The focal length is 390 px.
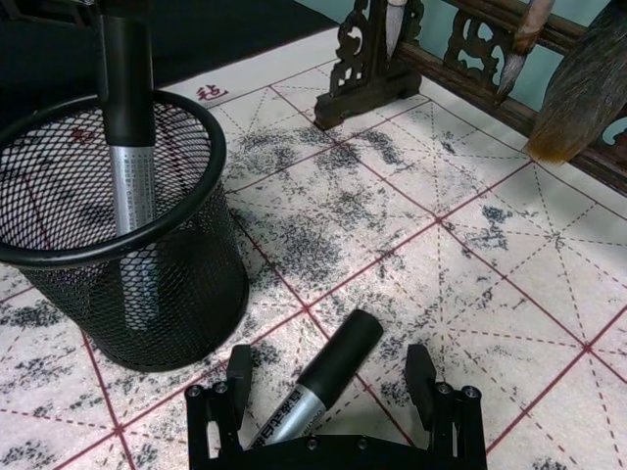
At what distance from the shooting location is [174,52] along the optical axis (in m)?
0.374

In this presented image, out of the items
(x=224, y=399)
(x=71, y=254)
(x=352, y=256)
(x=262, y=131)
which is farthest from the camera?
(x=262, y=131)

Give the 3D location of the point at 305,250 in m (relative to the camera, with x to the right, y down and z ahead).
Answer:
(-0.003, 0.009, 0.221)

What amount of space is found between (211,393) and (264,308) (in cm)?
6.6

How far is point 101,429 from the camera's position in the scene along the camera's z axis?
6.36 inches

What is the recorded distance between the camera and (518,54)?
183 mm

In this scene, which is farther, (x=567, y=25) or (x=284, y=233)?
(x=284, y=233)

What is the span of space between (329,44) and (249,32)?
8.8cm

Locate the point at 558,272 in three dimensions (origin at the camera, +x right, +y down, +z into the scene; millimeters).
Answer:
(136, 21, 210)

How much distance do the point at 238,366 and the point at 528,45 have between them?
0.630ft

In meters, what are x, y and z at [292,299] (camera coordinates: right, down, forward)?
(-0.010, 0.033, 0.201)

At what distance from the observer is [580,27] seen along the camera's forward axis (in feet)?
0.552

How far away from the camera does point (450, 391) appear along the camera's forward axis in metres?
0.135

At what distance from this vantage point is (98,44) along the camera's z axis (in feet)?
0.448

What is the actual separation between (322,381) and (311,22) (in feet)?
1.263

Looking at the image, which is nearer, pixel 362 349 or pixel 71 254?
pixel 71 254

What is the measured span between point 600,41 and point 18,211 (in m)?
0.227

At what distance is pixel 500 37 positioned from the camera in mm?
199

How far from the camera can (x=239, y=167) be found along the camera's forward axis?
268mm

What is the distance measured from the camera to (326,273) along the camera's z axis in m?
0.211

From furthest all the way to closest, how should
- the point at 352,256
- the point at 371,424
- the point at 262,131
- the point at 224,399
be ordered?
the point at 262,131 > the point at 352,256 > the point at 371,424 > the point at 224,399

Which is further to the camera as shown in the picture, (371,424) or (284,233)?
(284,233)

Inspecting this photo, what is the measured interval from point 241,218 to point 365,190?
0.269 feet
